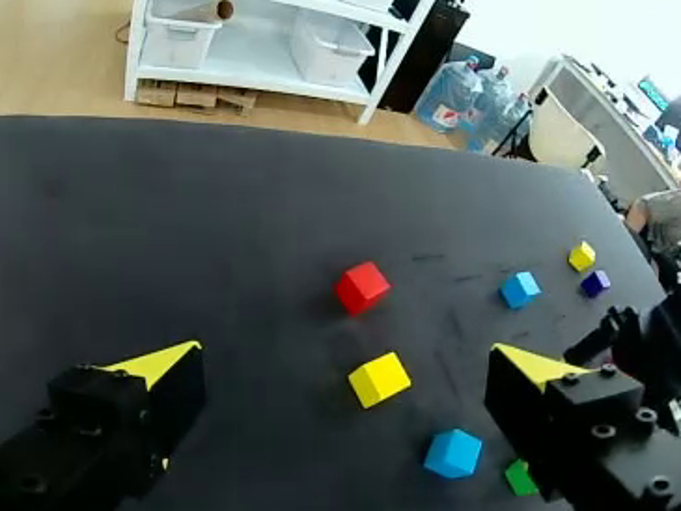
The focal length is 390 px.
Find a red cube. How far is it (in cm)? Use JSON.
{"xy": [361, 286], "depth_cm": 31.8}
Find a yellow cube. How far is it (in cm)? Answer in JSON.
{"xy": [377, 379], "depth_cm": 26.6}
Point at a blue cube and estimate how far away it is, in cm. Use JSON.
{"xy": [452, 457], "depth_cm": 24.0}
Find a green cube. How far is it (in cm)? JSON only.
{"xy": [519, 478], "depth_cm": 25.6}
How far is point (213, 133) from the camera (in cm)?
40.8
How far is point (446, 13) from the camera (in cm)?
172.8
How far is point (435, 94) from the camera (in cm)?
213.1
